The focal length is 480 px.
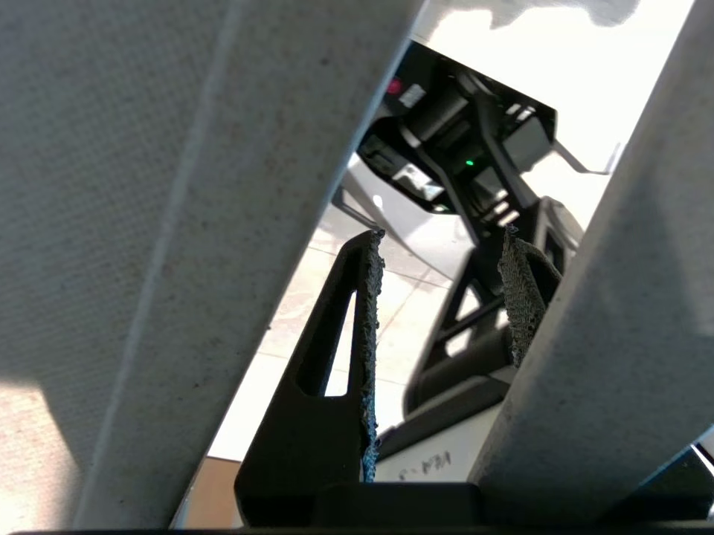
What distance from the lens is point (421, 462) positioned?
14.82 inches

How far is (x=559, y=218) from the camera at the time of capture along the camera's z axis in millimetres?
614

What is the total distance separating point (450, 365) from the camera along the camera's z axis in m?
0.491

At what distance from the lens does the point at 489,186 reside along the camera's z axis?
2.499 ft

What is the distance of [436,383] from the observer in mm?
484

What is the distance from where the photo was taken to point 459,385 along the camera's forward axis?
45.1 cm

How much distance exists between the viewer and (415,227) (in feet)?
3.229

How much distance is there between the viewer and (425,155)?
79.5 cm

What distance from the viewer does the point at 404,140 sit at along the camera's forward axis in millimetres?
805
